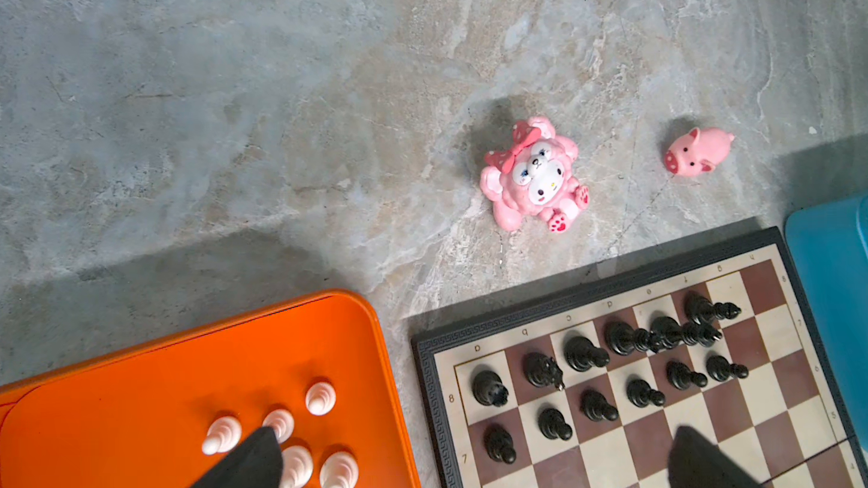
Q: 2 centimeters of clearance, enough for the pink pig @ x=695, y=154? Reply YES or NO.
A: NO
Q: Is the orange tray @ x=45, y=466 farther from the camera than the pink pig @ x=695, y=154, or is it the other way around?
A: pink pig
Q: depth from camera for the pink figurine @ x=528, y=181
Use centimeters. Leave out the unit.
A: 24.5
